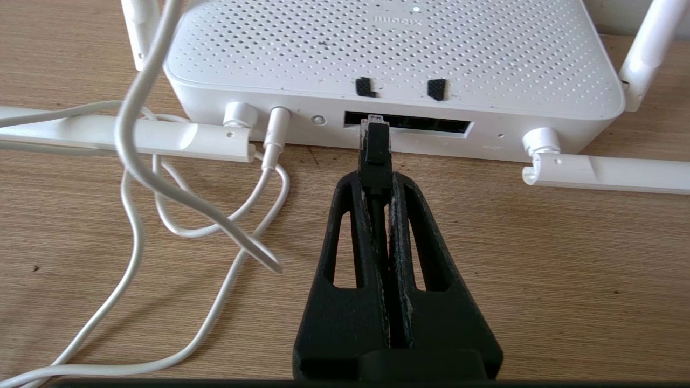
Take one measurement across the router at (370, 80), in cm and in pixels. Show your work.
True span ≈ 20.2 cm
Edges: (170, 80), (620, 80)
Span in the image = 620 − 170 = 450 px
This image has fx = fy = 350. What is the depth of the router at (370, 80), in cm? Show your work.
Depth = focal length × true span / span in the image = 350 × 20.2 / 450 = 15.7 cm
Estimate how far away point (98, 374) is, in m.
0.124
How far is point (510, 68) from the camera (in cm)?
15.8
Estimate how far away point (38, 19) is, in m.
0.210
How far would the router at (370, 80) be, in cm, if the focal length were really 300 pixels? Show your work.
Depth = focal length × true span / span in the image = 300 × 20.2 / 450 = 13.5 cm
